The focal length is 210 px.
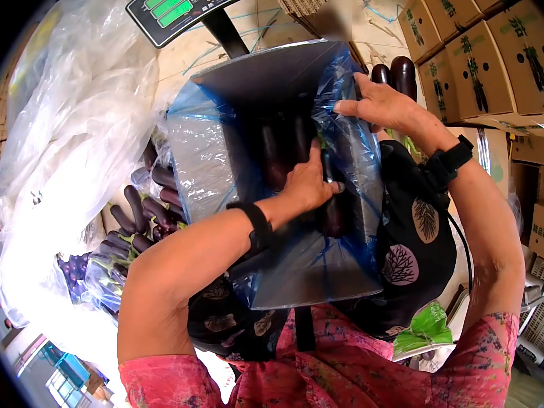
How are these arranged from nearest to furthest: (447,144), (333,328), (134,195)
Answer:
(447,144)
(333,328)
(134,195)

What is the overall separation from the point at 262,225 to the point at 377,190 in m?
0.196

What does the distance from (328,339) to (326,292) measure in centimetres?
13.1

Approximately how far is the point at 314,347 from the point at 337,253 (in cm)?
17.4

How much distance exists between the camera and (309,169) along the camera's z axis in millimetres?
326

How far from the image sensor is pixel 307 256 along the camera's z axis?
356 millimetres

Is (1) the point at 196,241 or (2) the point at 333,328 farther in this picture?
(2) the point at 333,328

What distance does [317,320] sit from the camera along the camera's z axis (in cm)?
33.1

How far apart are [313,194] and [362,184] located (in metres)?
0.075

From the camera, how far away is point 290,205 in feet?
0.903

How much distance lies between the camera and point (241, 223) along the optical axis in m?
0.232

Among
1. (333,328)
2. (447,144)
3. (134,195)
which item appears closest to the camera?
(447,144)

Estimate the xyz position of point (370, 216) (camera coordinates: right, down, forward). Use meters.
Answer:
(0.150, 0.018, 0.293)

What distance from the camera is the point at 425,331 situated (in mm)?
526

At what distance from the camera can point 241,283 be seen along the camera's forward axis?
28.2 cm

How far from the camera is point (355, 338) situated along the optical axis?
29.2 cm

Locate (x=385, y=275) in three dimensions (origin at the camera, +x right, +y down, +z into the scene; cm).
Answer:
(14.4, 9.3, 22.9)

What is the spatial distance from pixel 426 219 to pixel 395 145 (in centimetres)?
18.9

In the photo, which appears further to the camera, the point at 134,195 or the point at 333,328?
the point at 134,195

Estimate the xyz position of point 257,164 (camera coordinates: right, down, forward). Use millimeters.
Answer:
(-29, -79, 414)

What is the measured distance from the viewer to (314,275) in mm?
293

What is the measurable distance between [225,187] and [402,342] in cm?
72.0
